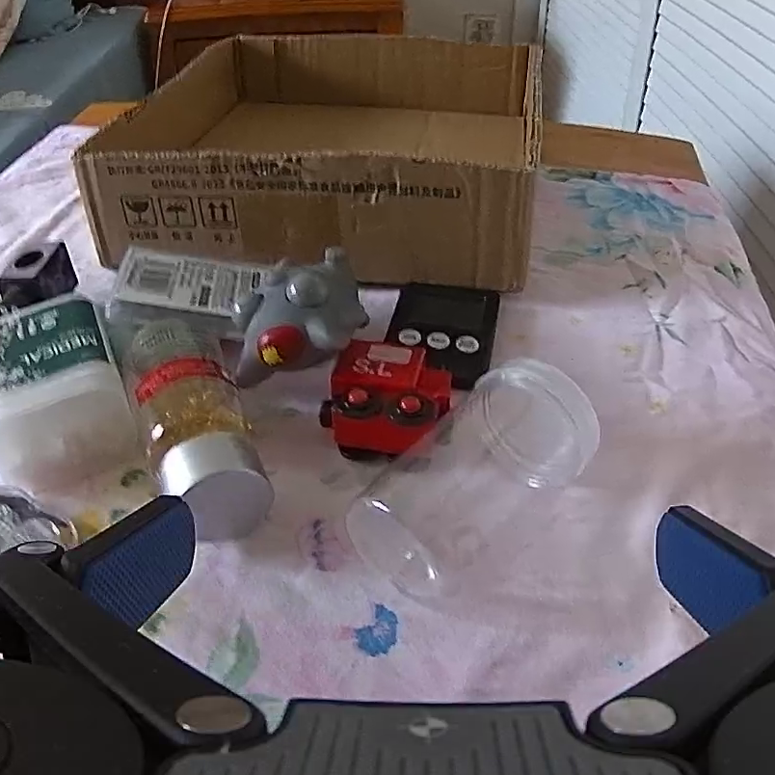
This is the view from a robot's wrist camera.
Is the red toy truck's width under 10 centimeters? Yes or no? yes
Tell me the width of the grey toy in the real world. 5.2 centimeters
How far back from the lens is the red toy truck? 29.1 centimeters
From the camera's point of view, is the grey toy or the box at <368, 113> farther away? the box
